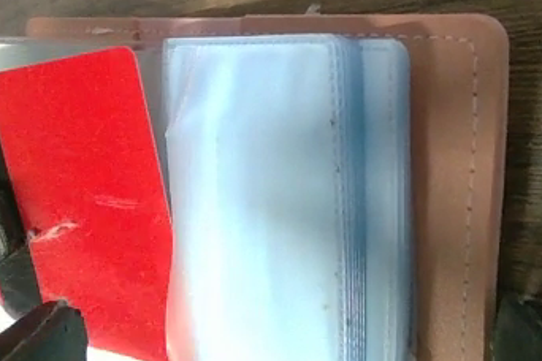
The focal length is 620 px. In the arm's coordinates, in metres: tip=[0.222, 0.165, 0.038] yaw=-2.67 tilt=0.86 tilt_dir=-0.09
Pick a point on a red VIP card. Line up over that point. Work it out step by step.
Red VIP card: pixel (56, 132)
Spot straight below the gripper: (340, 319)
Gap right in the image ≈ -0.070 m
Gap up in the image ≈ 0.029 m
Image right, in the arm's axes = (cos(yaw), sin(yaw)) = (cos(-2.67), sin(-2.67)) = (-0.891, -0.454)
Image up, in the arm's axes = (-sin(yaw), cos(yaw)) = (0.454, -0.891)
Move = gap right × image right + gap up × image up = -0.070 × (-0.891, -0.454) + 0.029 × (0.454, -0.891) = (0.076, 0.006) m
Target = tip + move = (0.222, 0.165) + (0.076, 0.006) = (0.298, 0.171) m
Length of the move = √(0.076² + 0.006²) = 0.076 m
Lined up before the move (within 0.02 m)? 0.076 ≥ 0.02, so no
